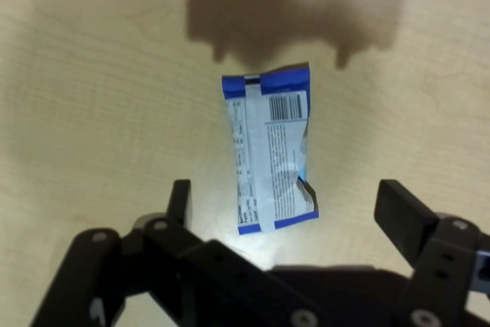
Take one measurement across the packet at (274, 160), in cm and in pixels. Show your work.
True size ≈ 13.4 cm
Edge pixels: (265, 73), (282, 227)
Apparent size = √((282 − 265)² + (227 − 73)²) = 155 px
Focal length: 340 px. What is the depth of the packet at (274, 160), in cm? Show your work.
Depth = focal length × true size ÷ apparent size = 340 × 13.4 ÷ 155 = 29.4 cm
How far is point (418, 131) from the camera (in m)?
0.283
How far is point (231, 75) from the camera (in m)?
0.290
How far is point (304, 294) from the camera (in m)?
0.086
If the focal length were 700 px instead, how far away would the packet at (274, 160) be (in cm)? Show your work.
Depth = focal length × true size ÷ apparent size = 700 × 13.4 ÷ 155 = 60.5 cm
